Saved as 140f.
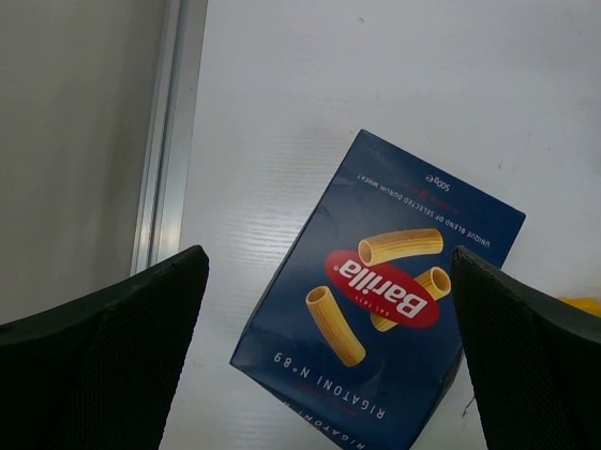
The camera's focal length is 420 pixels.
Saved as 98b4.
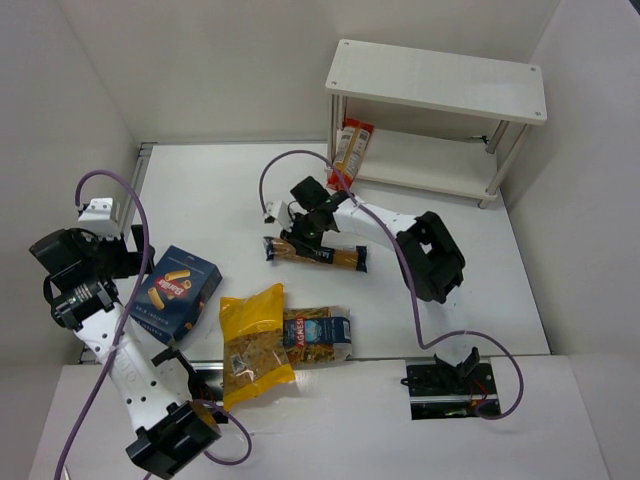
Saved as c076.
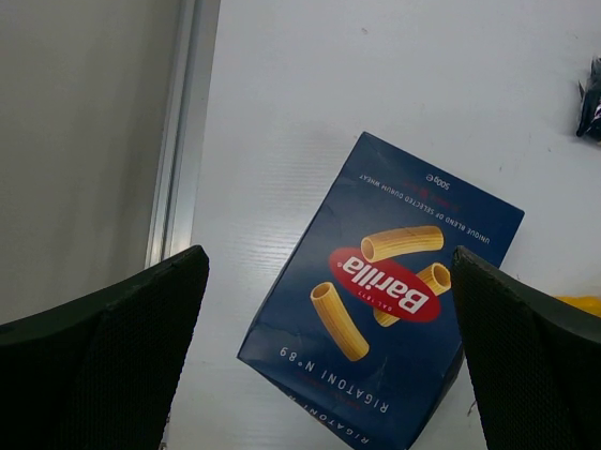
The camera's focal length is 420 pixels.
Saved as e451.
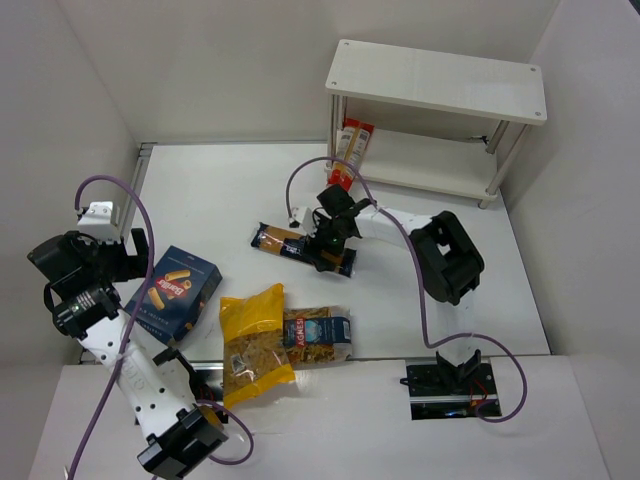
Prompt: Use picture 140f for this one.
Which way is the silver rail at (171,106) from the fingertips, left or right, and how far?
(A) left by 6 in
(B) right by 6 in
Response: A

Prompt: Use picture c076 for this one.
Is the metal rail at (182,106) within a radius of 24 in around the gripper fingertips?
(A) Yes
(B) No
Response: A

